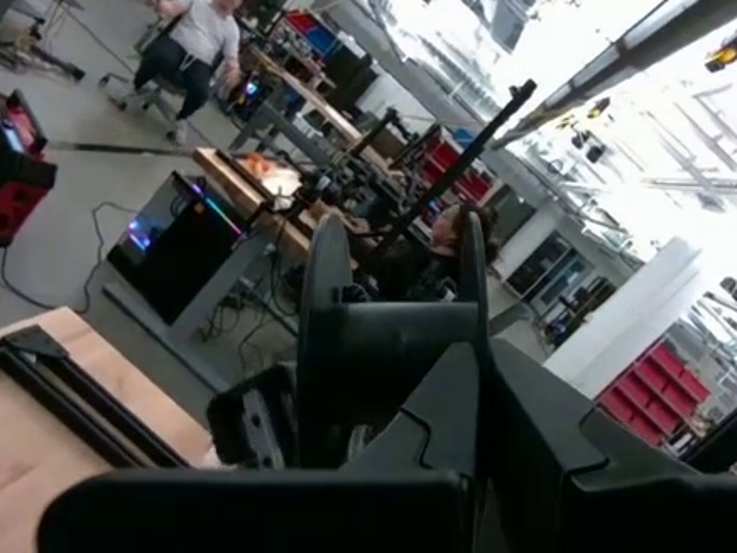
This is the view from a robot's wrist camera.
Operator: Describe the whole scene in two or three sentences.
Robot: This is a tilted view of a bright workshop or lab with wooden-topped workbenches, cables, red storage bins and a dark computer case with coloured lights. Dark mechanical parts fill the lower foreground. Two people are visible, one in a white top near the top left and another with dark hair near the centre.
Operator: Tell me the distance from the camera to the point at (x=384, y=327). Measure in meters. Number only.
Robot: 0.12
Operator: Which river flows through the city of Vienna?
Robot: The Danube
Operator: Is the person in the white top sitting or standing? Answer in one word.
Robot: Sitting
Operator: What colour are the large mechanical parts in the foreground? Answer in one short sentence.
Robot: The large mechanical parts are black.
